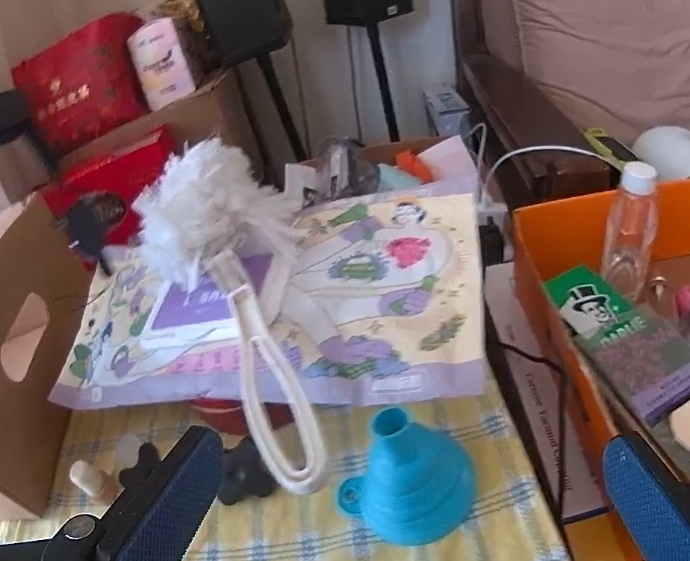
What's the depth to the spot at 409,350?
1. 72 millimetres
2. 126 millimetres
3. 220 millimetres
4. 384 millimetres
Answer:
3
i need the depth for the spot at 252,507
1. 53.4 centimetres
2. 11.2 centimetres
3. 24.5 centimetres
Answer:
3
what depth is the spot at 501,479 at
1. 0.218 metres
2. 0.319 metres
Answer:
1
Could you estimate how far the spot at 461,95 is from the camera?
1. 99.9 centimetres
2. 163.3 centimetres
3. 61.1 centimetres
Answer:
1
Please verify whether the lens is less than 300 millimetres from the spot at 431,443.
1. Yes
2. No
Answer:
1
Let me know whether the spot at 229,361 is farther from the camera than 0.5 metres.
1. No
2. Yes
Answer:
1
